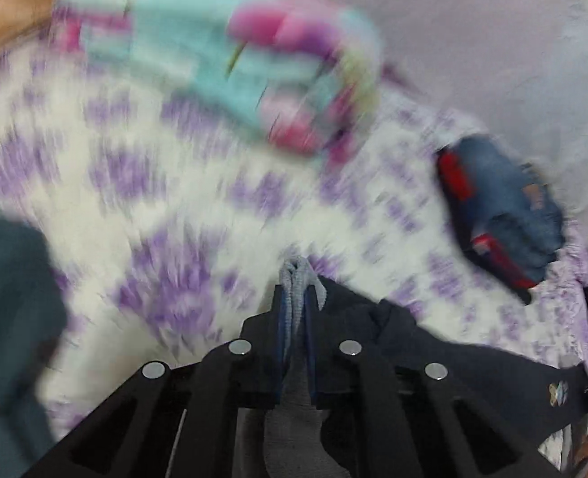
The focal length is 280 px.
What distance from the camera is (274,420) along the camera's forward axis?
0.336ft

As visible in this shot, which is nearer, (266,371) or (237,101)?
(266,371)

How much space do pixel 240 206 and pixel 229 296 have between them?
6.3 cm

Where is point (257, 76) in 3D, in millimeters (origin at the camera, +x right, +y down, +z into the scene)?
(-29, -129, 192)

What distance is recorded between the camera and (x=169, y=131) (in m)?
0.18

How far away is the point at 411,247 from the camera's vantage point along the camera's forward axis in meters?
0.26

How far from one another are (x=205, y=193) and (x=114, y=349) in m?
0.11

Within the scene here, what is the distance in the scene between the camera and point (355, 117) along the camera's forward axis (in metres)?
0.20

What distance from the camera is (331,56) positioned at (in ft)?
0.57

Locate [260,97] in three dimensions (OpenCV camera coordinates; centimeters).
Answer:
(-2.7, -11.2, 19.7)

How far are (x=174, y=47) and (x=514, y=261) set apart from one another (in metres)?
0.46

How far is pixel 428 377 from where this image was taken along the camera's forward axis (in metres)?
0.06

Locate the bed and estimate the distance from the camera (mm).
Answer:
(138, 210), 139 mm

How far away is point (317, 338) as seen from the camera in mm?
87

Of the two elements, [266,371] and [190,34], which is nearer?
[266,371]

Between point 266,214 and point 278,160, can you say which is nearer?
point 266,214

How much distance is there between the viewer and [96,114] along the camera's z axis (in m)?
0.16

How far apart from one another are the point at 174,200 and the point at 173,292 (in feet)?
0.19
